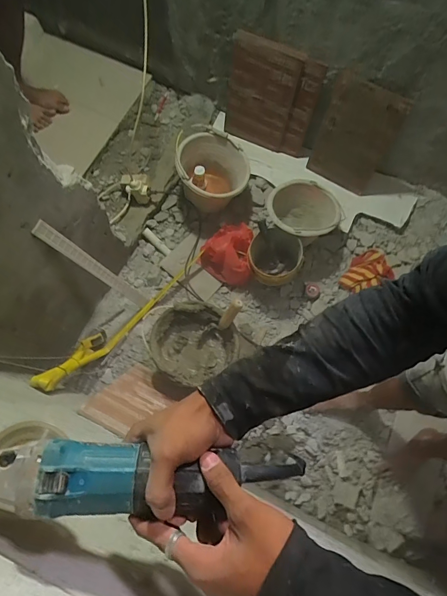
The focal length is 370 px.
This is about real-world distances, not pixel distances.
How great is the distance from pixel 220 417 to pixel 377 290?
0.203m

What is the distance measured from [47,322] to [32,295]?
15.7 centimetres

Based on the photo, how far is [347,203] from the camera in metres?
1.366

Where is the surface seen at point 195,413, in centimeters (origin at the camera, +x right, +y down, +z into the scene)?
(-2.7, 11.4, 36.0)

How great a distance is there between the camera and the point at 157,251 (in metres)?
1.390

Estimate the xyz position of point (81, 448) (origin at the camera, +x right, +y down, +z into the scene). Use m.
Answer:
(-0.136, 0.144, 0.350)

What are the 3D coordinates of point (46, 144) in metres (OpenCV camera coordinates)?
(-0.691, -0.600, 1.426)

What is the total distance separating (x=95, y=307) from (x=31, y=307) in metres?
0.298

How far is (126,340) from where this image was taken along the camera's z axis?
1294mm

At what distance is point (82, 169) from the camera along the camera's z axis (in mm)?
1502

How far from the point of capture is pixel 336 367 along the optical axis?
373mm

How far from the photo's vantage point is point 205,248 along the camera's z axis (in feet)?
4.301

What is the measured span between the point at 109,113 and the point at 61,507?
148.0 cm

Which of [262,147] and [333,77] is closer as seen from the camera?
[333,77]

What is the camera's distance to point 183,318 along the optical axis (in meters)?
1.175

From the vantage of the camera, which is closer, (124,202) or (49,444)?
(49,444)

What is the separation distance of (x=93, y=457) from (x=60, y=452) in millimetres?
30

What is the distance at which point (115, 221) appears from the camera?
1372mm

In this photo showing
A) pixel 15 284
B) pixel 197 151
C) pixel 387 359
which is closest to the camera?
pixel 387 359

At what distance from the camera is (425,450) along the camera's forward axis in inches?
44.15

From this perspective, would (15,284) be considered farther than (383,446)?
No

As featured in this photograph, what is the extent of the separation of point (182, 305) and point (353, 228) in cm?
73.5

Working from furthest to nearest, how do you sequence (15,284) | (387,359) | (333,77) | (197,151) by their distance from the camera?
(197,151), (333,77), (15,284), (387,359)
